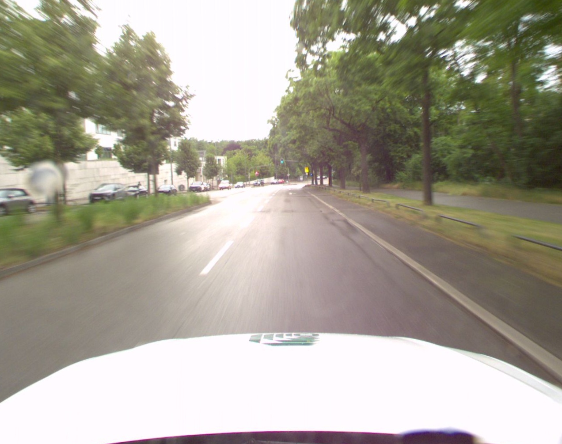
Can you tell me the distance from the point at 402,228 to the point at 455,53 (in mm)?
6447

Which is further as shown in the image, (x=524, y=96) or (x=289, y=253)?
(x=524, y=96)

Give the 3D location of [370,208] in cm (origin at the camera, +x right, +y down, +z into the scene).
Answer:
(371, -63, 1807)

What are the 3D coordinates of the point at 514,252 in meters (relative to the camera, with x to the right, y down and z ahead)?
(3.73, 0.45, 6.99)

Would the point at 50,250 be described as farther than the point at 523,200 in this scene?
No

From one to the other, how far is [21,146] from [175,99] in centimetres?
1252

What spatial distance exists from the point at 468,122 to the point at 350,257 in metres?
19.2

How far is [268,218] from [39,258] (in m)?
8.85

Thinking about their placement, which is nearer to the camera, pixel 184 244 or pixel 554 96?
pixel 184 244

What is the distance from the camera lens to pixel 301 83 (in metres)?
27.7

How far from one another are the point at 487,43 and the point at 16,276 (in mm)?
7884

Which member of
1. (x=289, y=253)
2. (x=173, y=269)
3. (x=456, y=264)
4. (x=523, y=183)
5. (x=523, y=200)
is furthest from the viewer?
(x=523, y=183)

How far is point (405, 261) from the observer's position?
7218mm

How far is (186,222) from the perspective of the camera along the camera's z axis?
15.2 m

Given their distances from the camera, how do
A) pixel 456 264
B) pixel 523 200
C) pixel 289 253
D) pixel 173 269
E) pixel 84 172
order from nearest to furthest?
pixel 456 264 → pixel 173 269 → pixel 289 253 → pixel 523 200 → pixel 84 172

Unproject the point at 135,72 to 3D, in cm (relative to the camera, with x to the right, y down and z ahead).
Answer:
(-378, -384, 1070)

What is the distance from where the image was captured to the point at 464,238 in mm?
8575

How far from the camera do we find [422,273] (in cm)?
641

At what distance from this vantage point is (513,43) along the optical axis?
506 cm

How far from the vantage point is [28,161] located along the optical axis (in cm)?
2578

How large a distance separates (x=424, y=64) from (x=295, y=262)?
5.06 m

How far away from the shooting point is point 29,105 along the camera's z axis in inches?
381

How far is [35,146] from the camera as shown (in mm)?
25200
